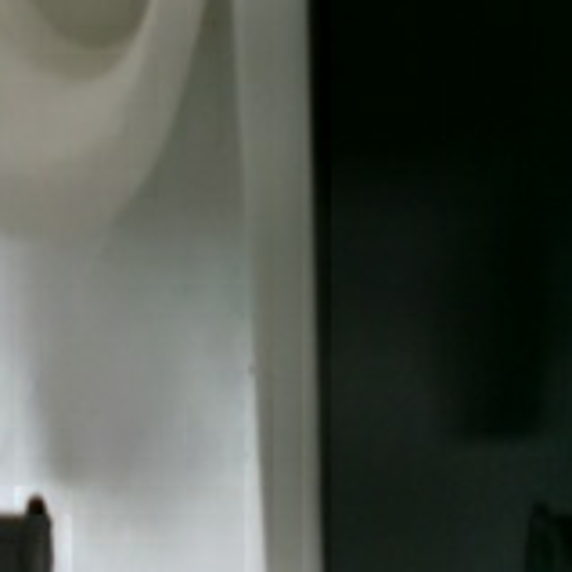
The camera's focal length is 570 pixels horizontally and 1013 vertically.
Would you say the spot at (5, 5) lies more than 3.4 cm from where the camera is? Yep.
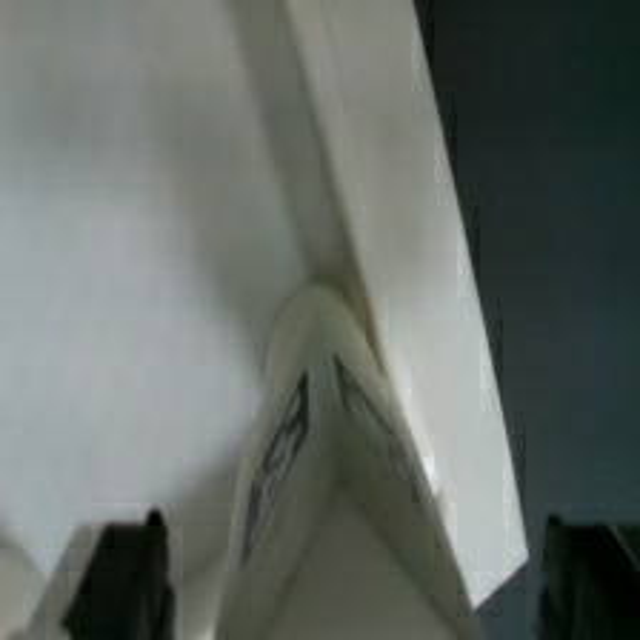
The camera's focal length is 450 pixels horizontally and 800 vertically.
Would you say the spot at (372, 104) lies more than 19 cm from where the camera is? Nope.
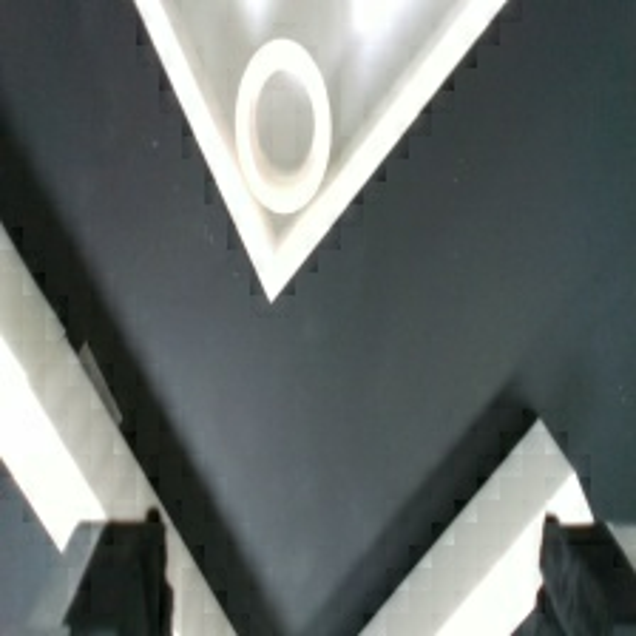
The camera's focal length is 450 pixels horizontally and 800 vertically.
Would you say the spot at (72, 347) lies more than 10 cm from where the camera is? Yep.
